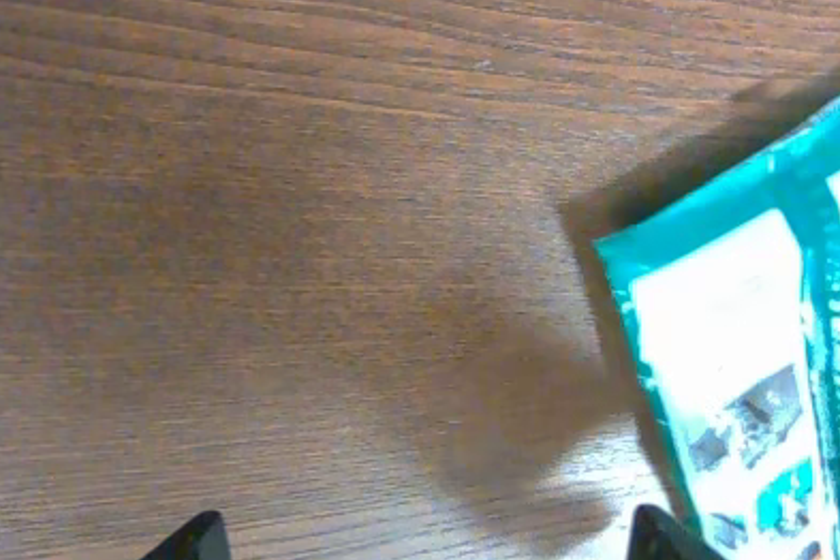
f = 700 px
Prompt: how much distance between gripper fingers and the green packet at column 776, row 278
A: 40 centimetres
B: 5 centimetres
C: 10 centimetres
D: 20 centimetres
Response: D

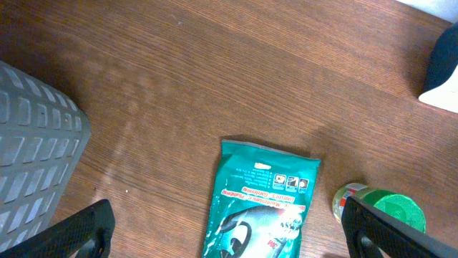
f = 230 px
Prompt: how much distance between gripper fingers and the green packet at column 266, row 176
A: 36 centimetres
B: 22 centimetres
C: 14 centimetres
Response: B

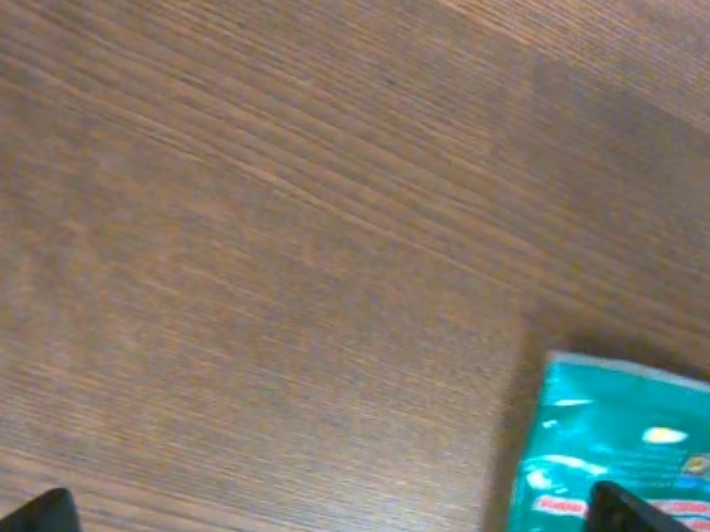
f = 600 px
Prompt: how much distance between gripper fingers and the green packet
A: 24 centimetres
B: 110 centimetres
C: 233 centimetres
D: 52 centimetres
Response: A

